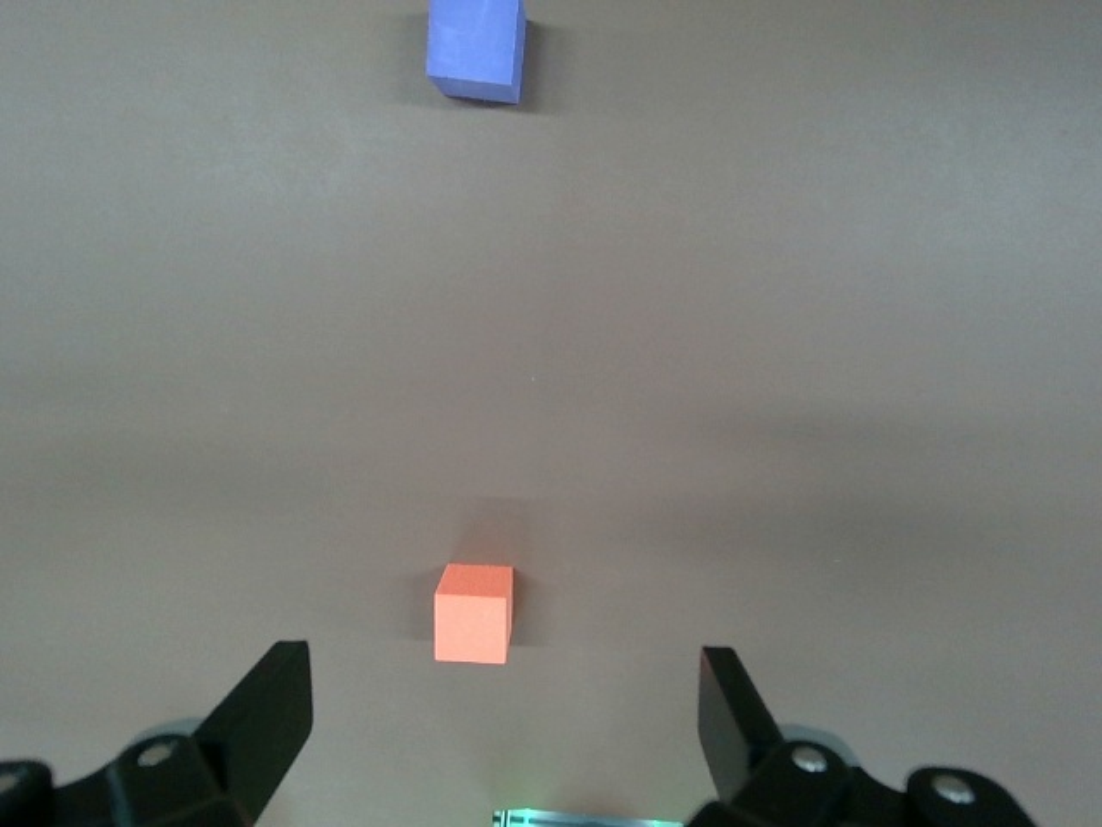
In reality, the orange block near [474, 614] is 6.6 cm wide.
In this image, the depth of the orange block near [474, 614] is roughly 56.1 cm.
The depth of the purple block near [474, 47] is 44.7 cm.
